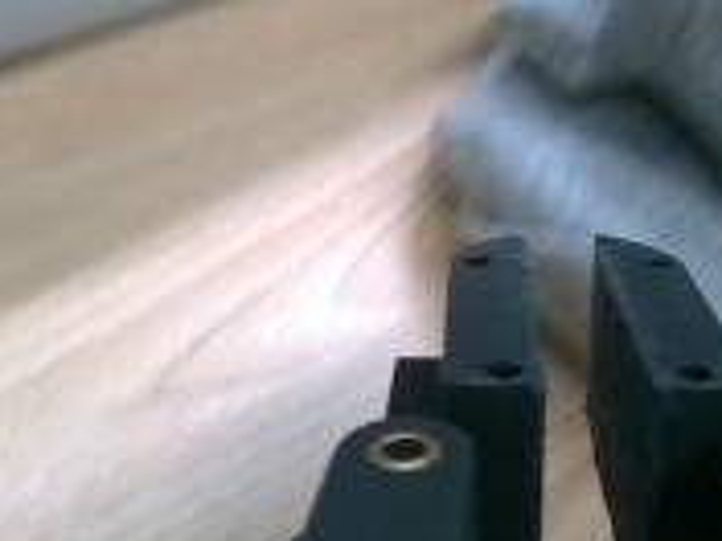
point (276, 538) further than 9 cm from cam
Answer yes or no. -> Yes.
Please tell me the depth of point (149, 350) as seen from the camera. (in centimeters) Just the number. -> 13.2
How far is point (387, 534) from me, looking through this camera? (in centimeters) Just the number. -> 6.1
the depth at point (190, 243)? (in centimeters) Just the number. -> 14.3
Need depth of point (121, 301) from the camera. (in centimeters) Just the number. -> 13.6
If I'm looking through this camera, how far away is point (375, 415)? (in centimeters) Just the number. -> 13.0
Give the depth of point (2, 145) relative to the camera. (in centimeters) Just the number. -> 14.9
